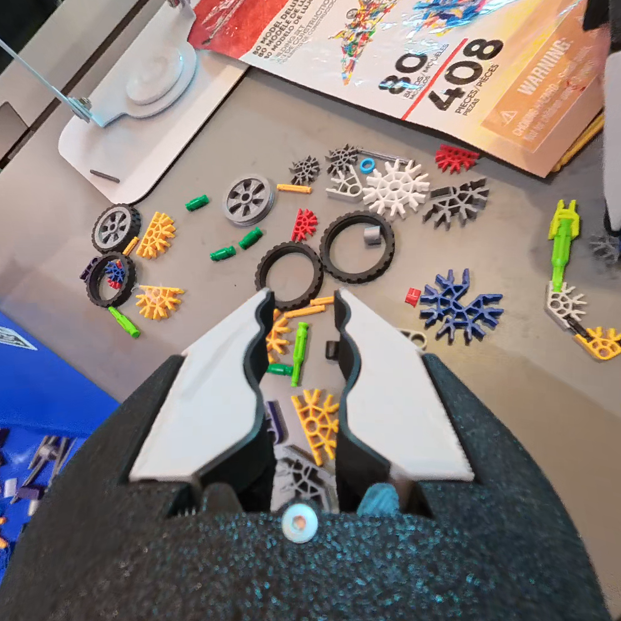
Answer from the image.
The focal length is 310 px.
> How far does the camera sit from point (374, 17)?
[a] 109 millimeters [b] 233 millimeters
b
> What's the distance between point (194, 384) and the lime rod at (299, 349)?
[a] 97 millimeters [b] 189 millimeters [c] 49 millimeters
a
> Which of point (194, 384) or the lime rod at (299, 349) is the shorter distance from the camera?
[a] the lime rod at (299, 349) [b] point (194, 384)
b
